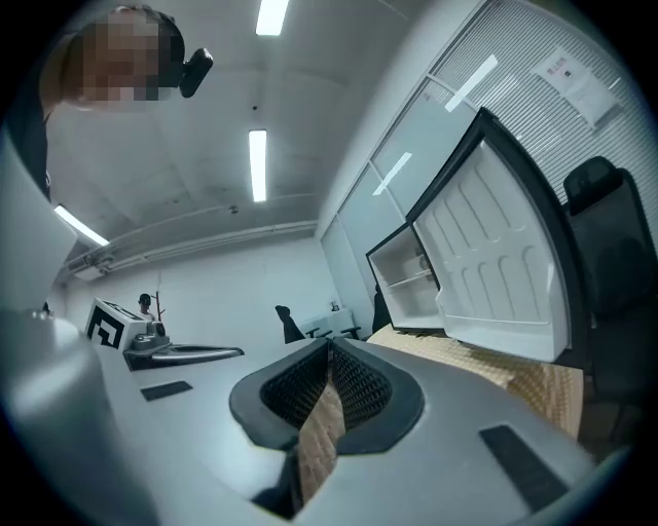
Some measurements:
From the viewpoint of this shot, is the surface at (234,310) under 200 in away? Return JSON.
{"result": true}

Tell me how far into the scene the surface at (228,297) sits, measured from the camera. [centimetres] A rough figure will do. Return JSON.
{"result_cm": 278}

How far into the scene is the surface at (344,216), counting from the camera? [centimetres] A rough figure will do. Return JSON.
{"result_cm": 245}

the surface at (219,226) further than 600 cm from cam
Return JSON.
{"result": false}

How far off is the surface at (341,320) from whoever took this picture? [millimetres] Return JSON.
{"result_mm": 2802}

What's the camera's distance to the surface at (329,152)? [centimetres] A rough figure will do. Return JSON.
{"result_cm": 234}

